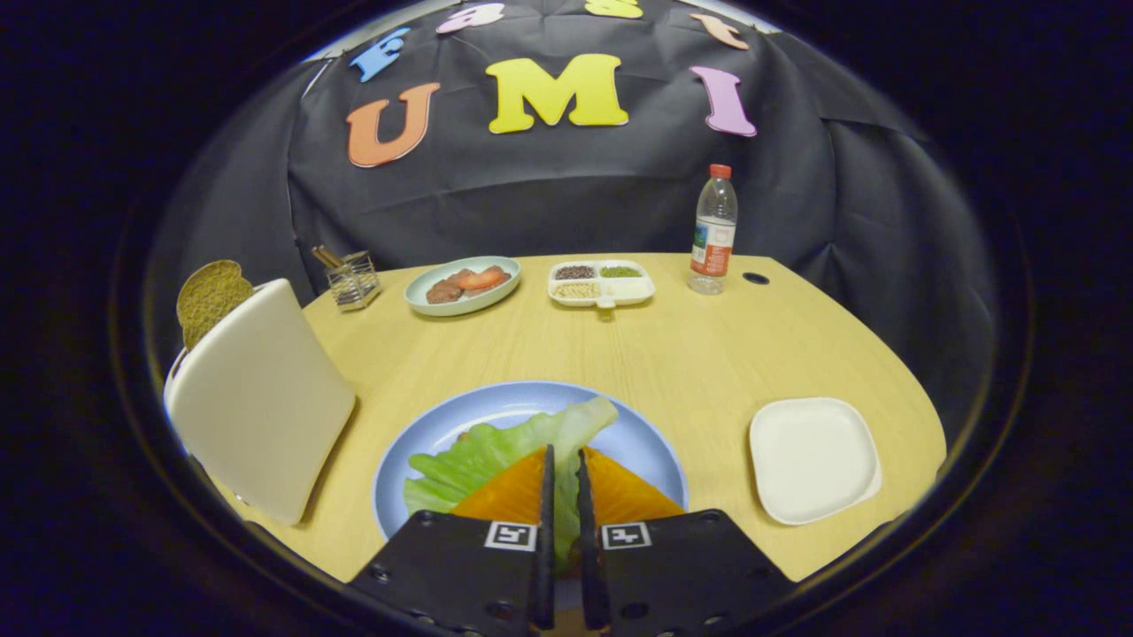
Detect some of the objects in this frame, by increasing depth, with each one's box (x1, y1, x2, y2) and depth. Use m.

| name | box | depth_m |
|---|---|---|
| blue plate | [374, 381, 688, 540] | 0.185 |
| plastic bottle | [688, 164, 738, 295] | 0.356 |
| metal wire basket | [326, 251, 381, 311] | 0.401 |
| white divided tray | [548, 259, 655, 309] | 0.418 |
| light green plate | [405, 256, 520, 317] | 0.442 |
| cooked meat | [426, 280, 463, 304] | 0.452 |
| tomato slice | [458, 269, 502, 289] | 0.463 |

